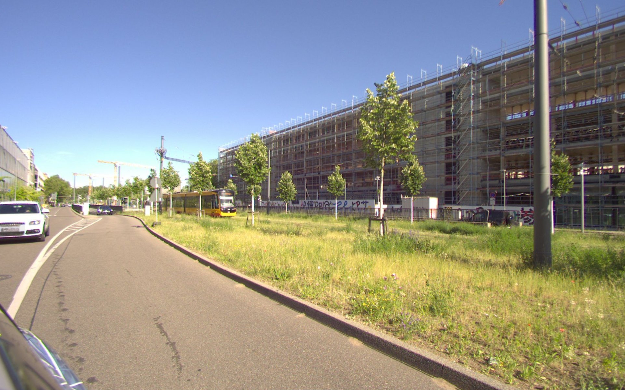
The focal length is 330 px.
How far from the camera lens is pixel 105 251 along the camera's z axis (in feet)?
34.6

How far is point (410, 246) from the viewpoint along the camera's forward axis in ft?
31.7

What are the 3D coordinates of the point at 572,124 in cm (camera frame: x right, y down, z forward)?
(3168, -840, 4013)

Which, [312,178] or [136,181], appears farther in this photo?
[312,178]

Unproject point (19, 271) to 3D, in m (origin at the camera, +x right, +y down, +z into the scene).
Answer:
(-6.69, 1.70, 7.33)

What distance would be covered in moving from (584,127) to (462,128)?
1293cm

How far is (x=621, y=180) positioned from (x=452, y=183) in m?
16.3

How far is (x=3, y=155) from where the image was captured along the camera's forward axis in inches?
2752

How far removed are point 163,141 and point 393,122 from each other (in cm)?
3543

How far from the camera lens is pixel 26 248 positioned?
1147cm

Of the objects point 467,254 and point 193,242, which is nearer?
point 467,254

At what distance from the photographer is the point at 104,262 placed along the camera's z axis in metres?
8.65

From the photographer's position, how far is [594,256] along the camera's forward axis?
26.7ft

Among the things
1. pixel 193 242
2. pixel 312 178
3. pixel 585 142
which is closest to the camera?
pixel 193 242

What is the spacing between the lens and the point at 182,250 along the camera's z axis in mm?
9898

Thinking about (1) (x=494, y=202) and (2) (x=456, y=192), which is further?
(2) (x=456, y=192)

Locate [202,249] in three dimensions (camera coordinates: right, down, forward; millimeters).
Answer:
(-3343, 1591, 9801)

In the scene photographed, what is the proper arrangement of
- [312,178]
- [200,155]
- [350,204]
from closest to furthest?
[200,155] → [350,204] → [312,178]

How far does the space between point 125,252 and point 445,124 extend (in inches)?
1877

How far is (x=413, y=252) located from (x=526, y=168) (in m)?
43.3

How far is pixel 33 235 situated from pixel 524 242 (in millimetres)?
18352

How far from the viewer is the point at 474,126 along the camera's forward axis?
42436mm

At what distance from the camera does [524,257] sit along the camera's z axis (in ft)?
28.6
